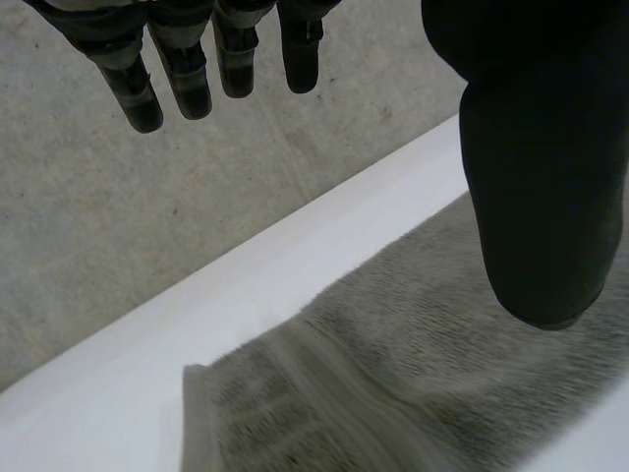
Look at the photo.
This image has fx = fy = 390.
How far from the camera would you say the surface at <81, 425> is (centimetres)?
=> approximately 35.4 centimetres
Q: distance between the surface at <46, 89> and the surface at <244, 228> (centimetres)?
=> approximately 33.4 centimetres
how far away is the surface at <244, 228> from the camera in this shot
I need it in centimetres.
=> approximately 65.3 centimetres
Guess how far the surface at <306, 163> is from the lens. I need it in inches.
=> approximately 26.8 inches
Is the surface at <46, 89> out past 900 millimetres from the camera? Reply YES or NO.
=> NO
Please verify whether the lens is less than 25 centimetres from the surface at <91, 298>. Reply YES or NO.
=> NO
